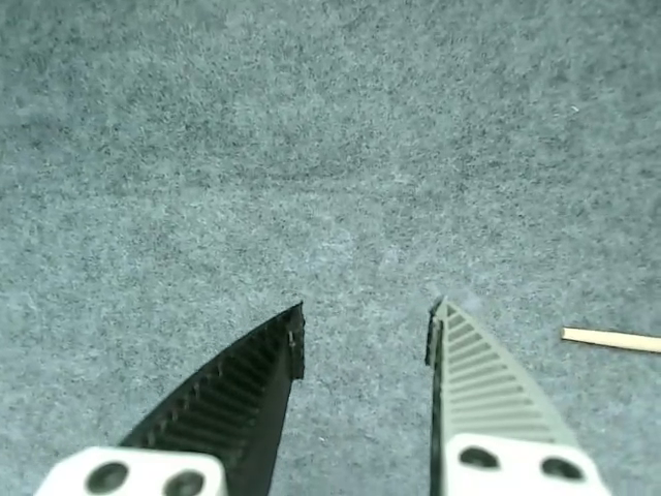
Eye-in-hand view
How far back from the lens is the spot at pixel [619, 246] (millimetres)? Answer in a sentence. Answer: Relative to the camera, the spot at pixel [619, 246] sits at a depth of 182 mm.
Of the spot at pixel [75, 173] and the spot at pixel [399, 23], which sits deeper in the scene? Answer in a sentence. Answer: Depth comparison of the spot at pixel [75, 173] and the spot at pixel [399, 23]: the farther is the spot at pixel [75, 173].
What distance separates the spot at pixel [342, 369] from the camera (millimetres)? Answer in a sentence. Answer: Measured from the camera, the spot at pixel [342, 369] is 207 mm away.
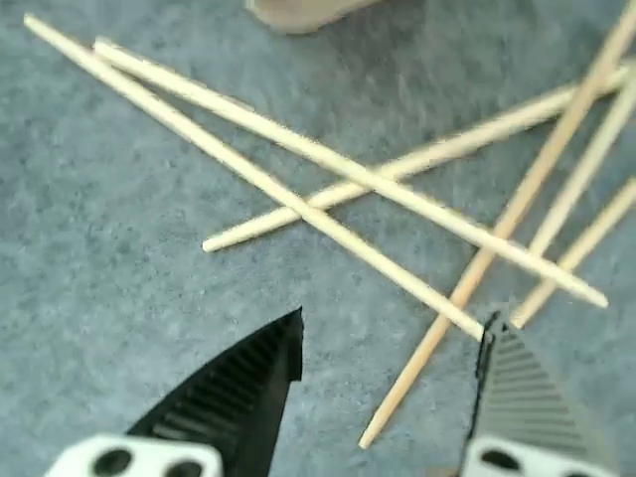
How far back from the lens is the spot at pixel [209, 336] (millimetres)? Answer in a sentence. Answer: Relative to the camera, the spot at pixel [209, 336] sits at a depth of 180 mm.
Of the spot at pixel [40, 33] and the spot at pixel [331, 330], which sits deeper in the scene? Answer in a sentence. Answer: Depth comparison of the spot at pixel [40, 33] and the spot at pixel [331, 330]: the farther is the spot at pixel [331, 330].
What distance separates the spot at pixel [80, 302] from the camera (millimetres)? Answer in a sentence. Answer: Measured from the camera, the spot at pixel [80, 302] is 173 mm away.
